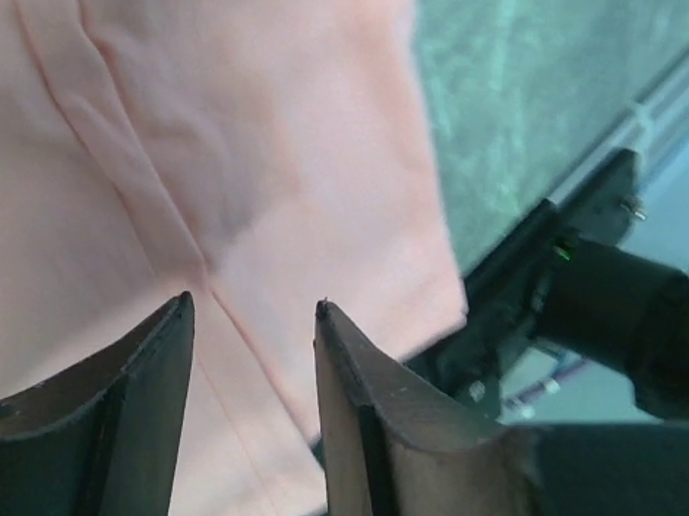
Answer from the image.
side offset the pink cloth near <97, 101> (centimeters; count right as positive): -4.0
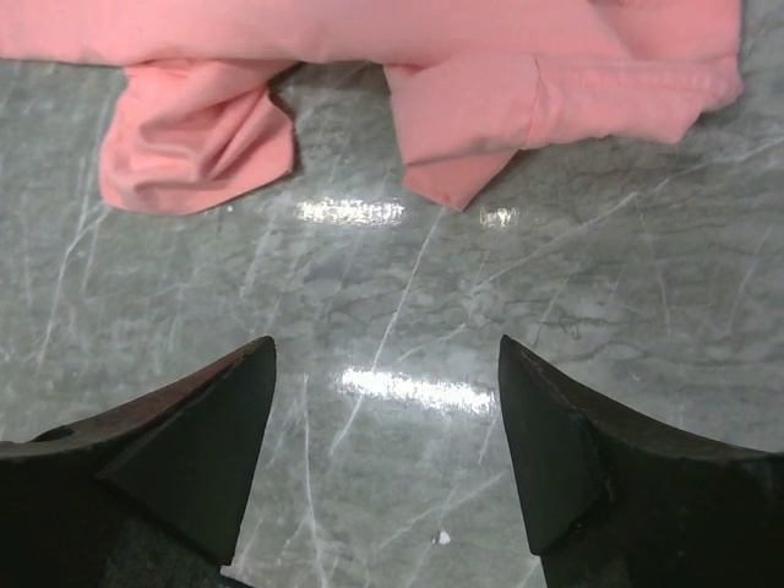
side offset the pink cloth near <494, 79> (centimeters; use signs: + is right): +3.9
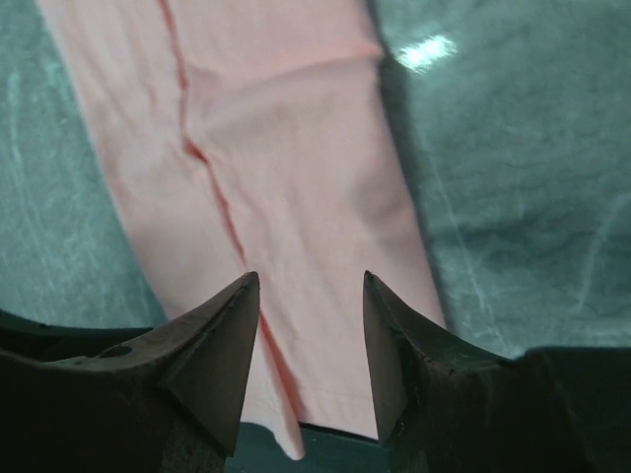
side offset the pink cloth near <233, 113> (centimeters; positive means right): -4.2
